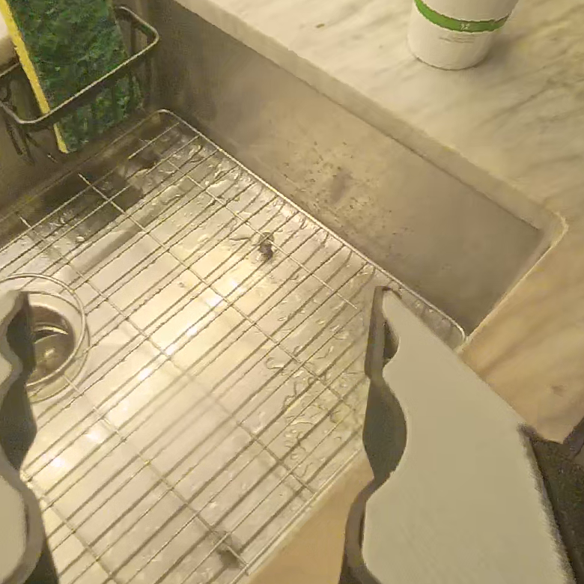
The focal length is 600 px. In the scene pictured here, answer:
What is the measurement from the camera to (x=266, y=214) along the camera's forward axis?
62.6cm

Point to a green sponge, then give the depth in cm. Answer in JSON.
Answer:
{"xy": [63, 28], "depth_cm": 49.9}

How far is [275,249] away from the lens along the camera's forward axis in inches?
23.82

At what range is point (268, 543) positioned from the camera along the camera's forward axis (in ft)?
1.44

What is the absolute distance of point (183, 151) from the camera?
2.175 ft

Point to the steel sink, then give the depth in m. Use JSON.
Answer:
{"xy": [390, 144], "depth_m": 0.490}

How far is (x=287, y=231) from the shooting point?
0.62 m

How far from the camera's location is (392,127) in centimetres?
47.6
